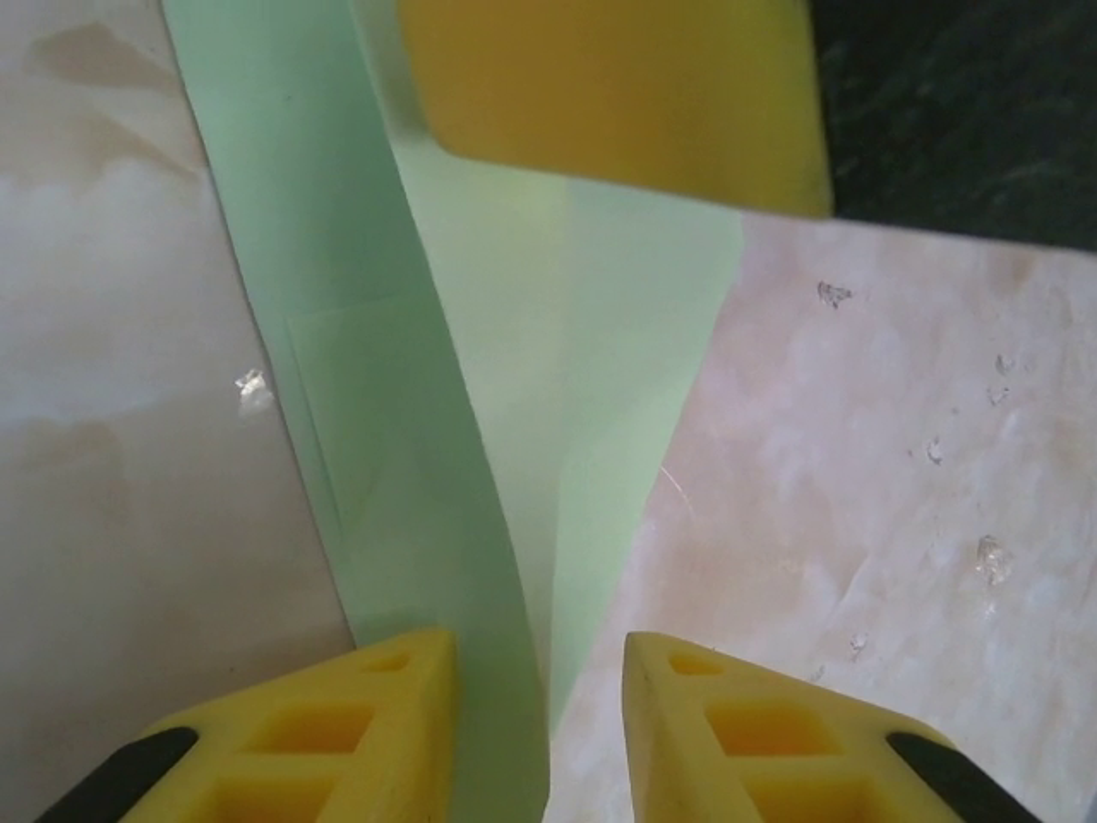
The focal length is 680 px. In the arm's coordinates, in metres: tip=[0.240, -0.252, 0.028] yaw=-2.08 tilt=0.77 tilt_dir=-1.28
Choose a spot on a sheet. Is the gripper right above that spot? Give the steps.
Sheet: at (395, 395)
Going straight down, the gripper lands at: (494, 641)
Offset right in the picture ≈ -0.016 m
Offset up in the picture ≈ 0.038 m
Picture right, in the arm's axes = (cos(yaw), sin(yaw)) = (cos(-2.08), sin(-2.08)) = (-0.487, -0.873)
Picture up, in the arm's axes = (-sin(yaw), cos(yaw)) = (0.873, -0.487)
Move = offset right · picture right + offset up · picture up = -0.016 · (-0.487, -0.873) + 0.038 · (0.873, -0.487) = (0.041, -0.005) m
New position = tip + move = (0.240, -0.252) + (0.041, -0.005) = (0.281, -0.257) m
Length of the move = √(0.041² + (-0.005)²) = 0.041 m
Lined up (within 0.02 m)? 0.041 ≥ 0.02, so no
